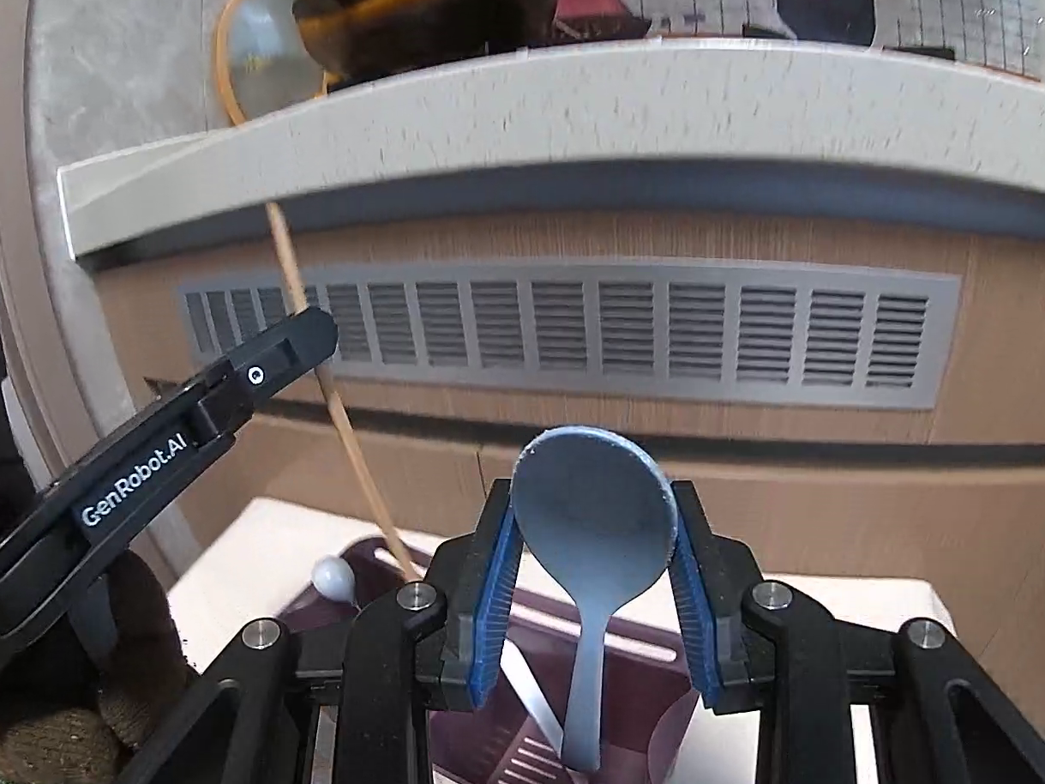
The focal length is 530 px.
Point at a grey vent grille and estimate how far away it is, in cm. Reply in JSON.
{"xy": [596, 336], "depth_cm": 29.3}
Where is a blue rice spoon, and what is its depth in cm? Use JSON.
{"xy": [596, 516], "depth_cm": 10.7}
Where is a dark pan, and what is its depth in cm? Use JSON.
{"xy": [424, 10], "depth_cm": 39.8}
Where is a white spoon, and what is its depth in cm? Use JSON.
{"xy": [540, 714], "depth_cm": 19.9}
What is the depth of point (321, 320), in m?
0.167
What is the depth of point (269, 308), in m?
0.343
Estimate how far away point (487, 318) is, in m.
0.304
